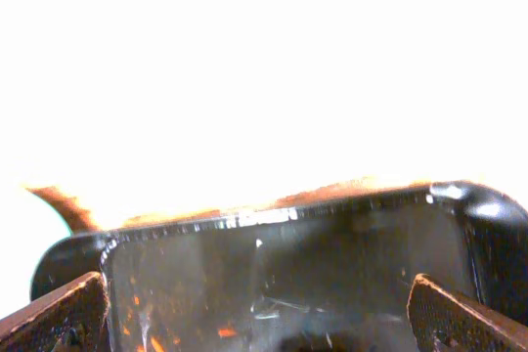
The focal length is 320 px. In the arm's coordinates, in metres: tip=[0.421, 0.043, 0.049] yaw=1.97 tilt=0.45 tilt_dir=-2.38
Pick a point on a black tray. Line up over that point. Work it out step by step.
Black tray: pixel (227, 284)
Going straight down, the gripper lands at: (276, 248)
Offset right in the picture ≈ -0.023 m
Offset up in the picture ≈ -0.019 m
Picture right, in the arm's axes = (cos(yaw), sin(yaw)) = (cos(1.97), sin(1.97)) = (-0.389, 0.921)
Picture up, in the arm's axes = (-sin(yaw), cos(yaw)) = (-0.921, -0.389)
Move = offset right · picture right + offset up · picture up = -0.023 · (-0.389, 0.921) + (-0.019) · (-0.921, -0.389) = (0.026, -0.014) m
Goal = tip + move = (0.421, 0.043) + (0.026, -0.014) = (0.447, 0.029) m
Distance to move = √(0.026² + (-0.014)²) = 0.030 m
Lined up before the move (within 0.02 m)? 0.030 ≥ 0.02, so no
